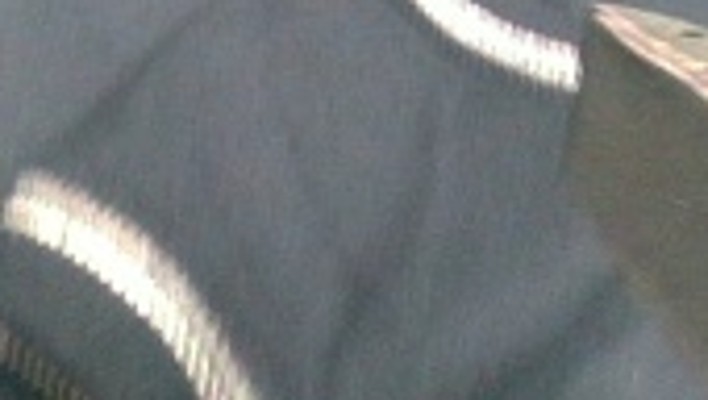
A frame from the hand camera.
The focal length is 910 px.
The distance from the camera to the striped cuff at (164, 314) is 16 centimetres.
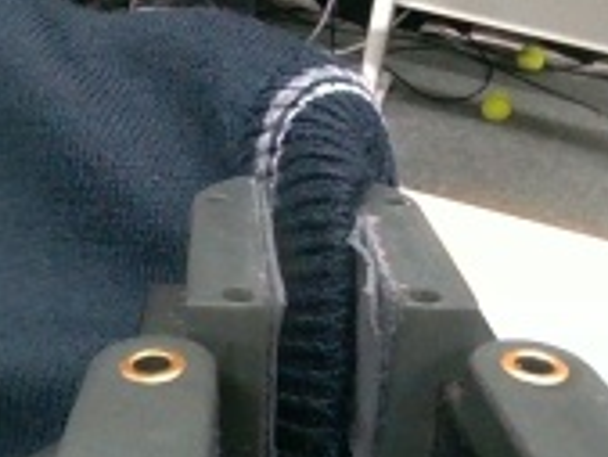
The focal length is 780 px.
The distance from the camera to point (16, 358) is 14 centimetres.
